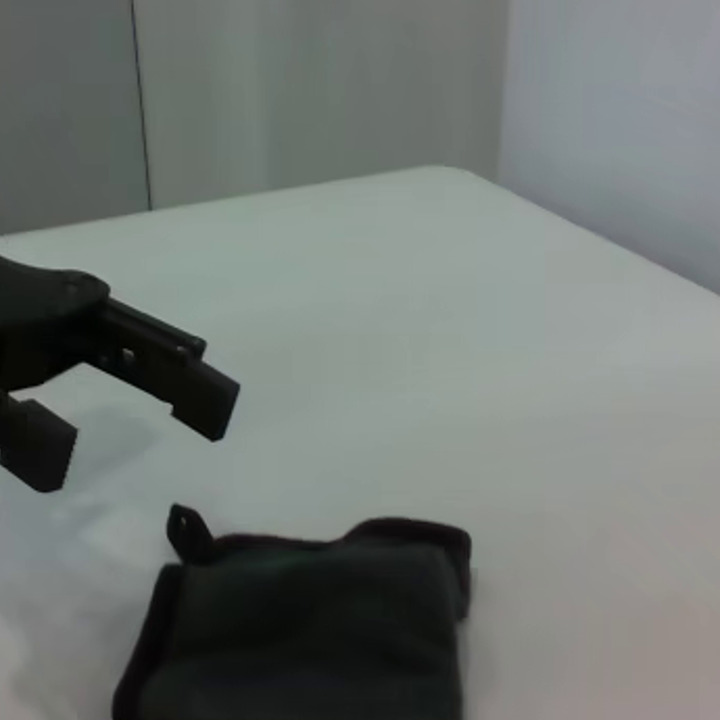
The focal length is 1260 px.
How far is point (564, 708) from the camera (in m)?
0.396
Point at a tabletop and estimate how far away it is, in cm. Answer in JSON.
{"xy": [627, 443], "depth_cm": 54.2}
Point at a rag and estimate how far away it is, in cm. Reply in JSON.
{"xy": [303, 668], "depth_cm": 39.8}
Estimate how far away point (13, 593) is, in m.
0.459
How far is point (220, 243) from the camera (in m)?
0.769
